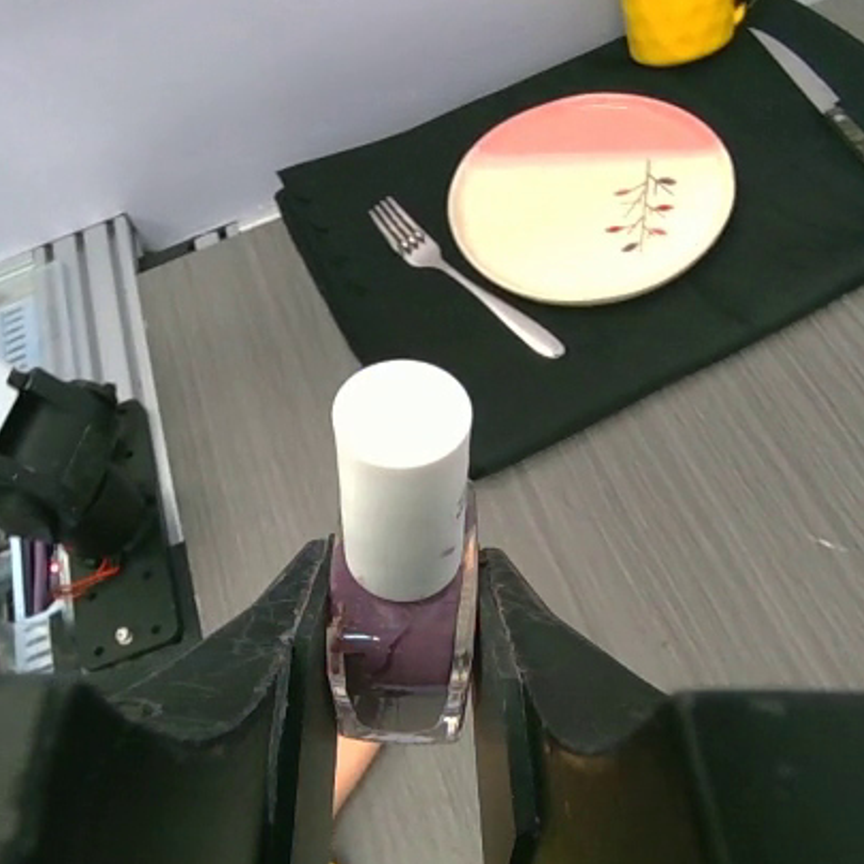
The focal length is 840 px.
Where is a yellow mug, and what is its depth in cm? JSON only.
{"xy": [681, 7], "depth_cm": 63.9}
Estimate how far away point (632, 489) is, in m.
0.520
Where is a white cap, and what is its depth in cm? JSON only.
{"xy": [402, 412], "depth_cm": 9.5}
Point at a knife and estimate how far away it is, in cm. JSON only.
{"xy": [813, 86], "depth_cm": 63.2}
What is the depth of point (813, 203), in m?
0.583
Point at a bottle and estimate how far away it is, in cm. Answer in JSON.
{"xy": [406, 555], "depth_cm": 10.6}
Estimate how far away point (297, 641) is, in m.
0.097
